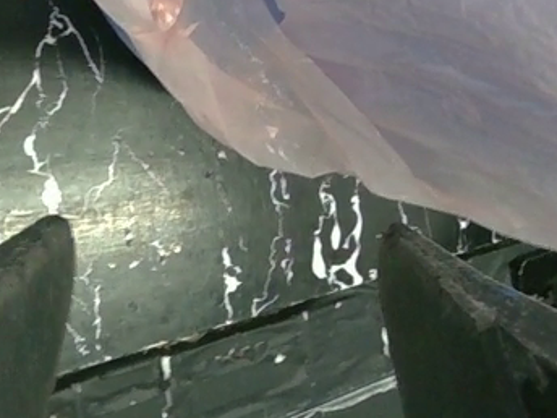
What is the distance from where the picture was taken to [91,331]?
357mm

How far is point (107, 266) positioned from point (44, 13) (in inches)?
5.11

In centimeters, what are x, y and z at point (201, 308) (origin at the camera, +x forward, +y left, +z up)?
(39.4, 4.3, -5.5)

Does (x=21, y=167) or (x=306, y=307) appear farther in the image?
(x=306, y=307)

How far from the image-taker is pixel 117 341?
14.46 inches

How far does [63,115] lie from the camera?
1.089ft

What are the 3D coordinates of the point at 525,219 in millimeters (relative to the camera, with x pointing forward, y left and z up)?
(167, -57, -2)

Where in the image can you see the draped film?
(467,28)

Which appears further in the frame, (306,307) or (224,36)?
(306,307)

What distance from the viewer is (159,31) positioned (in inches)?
6.14

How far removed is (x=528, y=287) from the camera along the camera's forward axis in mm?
554

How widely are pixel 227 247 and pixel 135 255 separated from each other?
5.7 cm

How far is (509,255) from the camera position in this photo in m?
0.550

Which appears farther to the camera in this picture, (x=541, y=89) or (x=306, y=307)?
(x=306, y=307)

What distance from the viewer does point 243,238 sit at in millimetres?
405

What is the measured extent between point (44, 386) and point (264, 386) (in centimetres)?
31.6

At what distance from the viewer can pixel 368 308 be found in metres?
0.476

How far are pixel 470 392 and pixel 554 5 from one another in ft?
0.181
